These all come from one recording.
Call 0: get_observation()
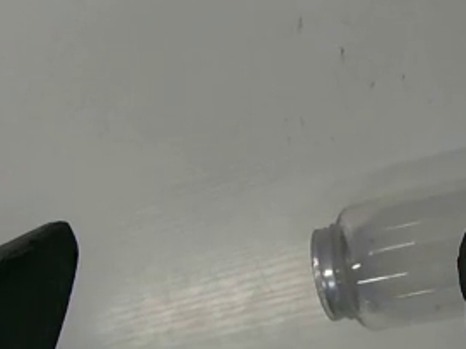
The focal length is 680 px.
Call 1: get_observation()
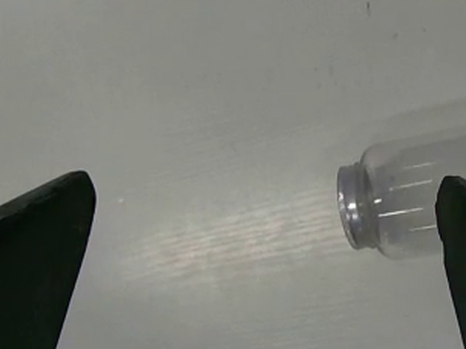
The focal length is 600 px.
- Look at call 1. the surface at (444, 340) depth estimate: 15 inches
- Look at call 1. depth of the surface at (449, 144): 15 inches
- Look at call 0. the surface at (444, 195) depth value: 16 inches
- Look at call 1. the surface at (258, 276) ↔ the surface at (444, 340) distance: 5 inches
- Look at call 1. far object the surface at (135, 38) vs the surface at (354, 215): The surface at (135, 38)
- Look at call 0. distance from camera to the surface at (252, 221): 17 inches
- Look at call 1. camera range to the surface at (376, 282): 16 inches
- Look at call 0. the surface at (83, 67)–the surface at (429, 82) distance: 10 inches
